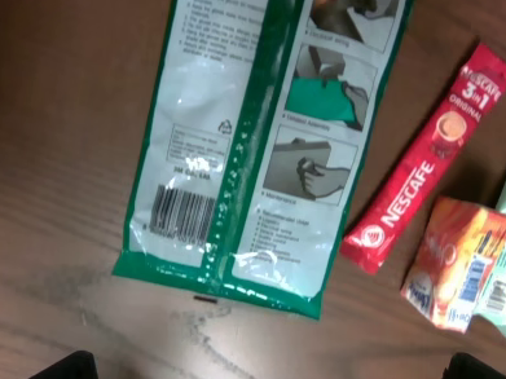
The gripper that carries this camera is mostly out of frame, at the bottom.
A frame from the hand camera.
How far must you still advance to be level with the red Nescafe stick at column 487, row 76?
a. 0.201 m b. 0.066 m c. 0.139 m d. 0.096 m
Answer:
a
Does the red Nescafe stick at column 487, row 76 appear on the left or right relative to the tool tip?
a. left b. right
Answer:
b
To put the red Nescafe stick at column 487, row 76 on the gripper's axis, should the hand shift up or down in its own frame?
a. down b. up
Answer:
b
